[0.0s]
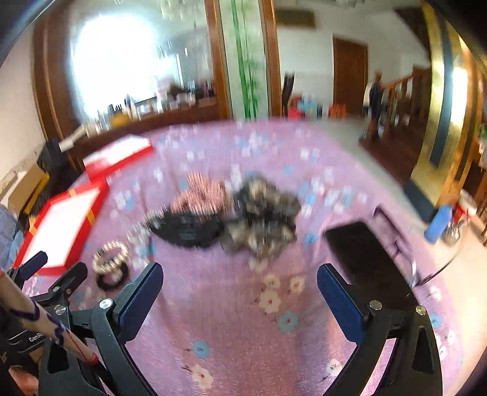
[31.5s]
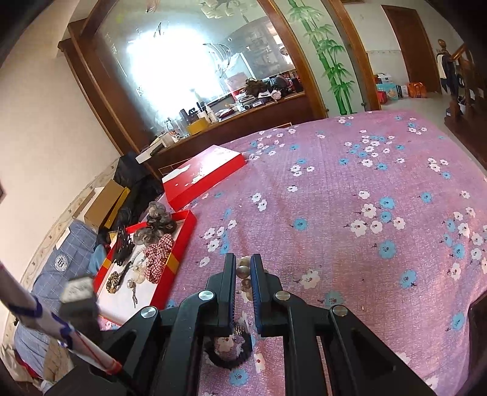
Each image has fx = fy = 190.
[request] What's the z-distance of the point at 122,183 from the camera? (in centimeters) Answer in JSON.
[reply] {"value_cm": 127.8}
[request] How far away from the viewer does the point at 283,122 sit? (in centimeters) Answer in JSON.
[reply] {"value_cm": 69.0}
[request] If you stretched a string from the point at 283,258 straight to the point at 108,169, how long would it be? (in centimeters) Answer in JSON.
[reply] {"value_cm": 179.4}
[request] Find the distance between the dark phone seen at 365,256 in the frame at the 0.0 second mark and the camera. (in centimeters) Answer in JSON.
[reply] {"value_cm": 18.9}
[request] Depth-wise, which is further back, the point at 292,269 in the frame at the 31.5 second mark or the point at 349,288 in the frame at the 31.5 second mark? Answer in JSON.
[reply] {"value": "point at 292,269 in the frame at the 31.5 second mark"}
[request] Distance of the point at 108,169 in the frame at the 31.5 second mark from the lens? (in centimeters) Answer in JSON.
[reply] {"value_cm": 140.2}
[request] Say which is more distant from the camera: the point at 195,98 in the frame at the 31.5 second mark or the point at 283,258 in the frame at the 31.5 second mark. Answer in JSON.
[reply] {"value": "point at 195,98 in the frame at the 31.5 second mark"}
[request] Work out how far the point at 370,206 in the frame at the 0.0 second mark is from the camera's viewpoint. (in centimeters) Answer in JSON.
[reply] {"value_cm": 26.2}
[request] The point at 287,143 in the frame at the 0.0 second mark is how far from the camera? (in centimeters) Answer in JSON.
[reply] {"value_cm": 48.5}
